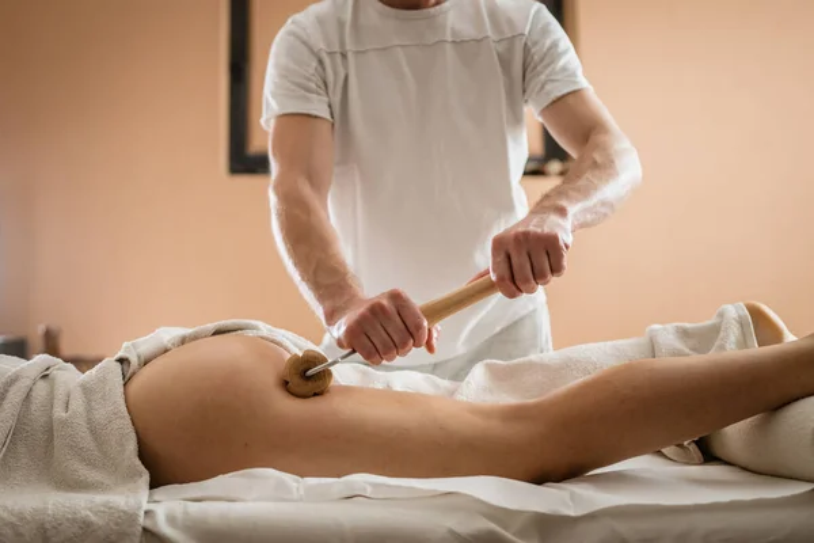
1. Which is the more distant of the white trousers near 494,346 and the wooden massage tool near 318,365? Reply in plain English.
Measured from the camera, the farther of the white trousers near 494,346 and the wooden massage tool near 318,365 is the white trousers.
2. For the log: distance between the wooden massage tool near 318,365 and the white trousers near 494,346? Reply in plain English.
The 3D distance between the wooden massage tool near 318,365 and the white trousers near 494,346 comes to 60.3 cm.
